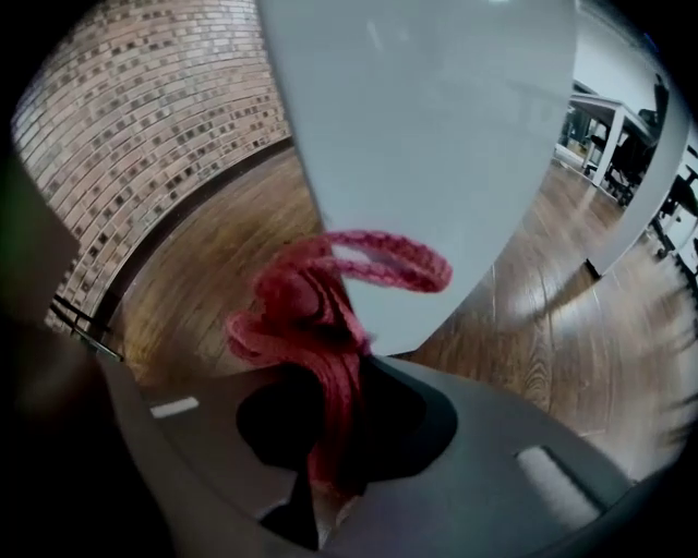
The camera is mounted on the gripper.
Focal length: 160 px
Check whether the distance from the camera to the spot at (249, 243) exceeds 70 centimeters. No.
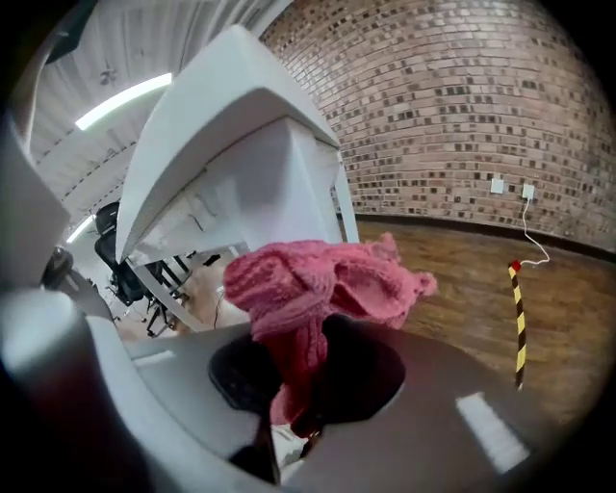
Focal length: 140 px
Check whether the distance from the camera to the spot at (412, 219) exceeds 50 centimeters. Yes.
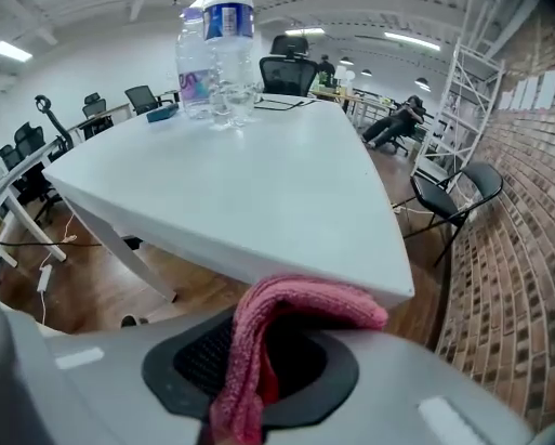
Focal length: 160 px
Check whether the distance from the camera to the white desk at (264, 197) exceeds 20 centimeters. No.
